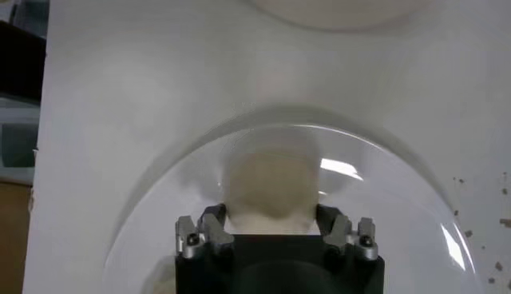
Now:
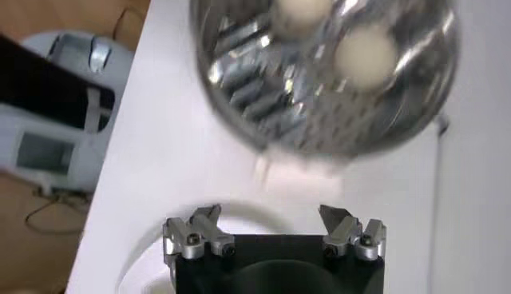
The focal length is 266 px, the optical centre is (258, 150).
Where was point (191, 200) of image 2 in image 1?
[203, 114]
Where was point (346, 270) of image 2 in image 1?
on the gripper
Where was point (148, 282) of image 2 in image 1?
[158, 261]
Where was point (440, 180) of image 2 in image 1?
out of view
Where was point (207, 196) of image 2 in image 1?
[229, 104]
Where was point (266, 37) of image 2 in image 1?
out of view
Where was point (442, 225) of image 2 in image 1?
out of view
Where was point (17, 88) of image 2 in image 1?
out of view
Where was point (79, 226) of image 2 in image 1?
hidden
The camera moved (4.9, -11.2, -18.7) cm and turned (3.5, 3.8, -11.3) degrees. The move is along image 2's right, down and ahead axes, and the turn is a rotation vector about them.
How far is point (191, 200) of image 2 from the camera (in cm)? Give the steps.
Match in image 1: (203, 114)
Lens distortion: small
Corrected for the turn = (203, 114) rotated by (-3.5, -3.8, 11.3) degrees = (192, 118)
Shift in y = 118 − 200 = -82 px
Pixels from centre = 118 − 150 = -32 px
Depth = (focal length × move down − pixels from centre × move ahead) ÷ shift = (266 × (-11.2) − (-32) × (-18.7)) ÷ (-82) = (-2979.2 − 598.4) ÷ (-82) = -3577.6 ÷ (-82) = 43.6 cm
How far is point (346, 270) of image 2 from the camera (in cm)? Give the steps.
Match in image 1: it moves with the camera, so can't triangulate
Depth by eye ≈ 13.6 cm
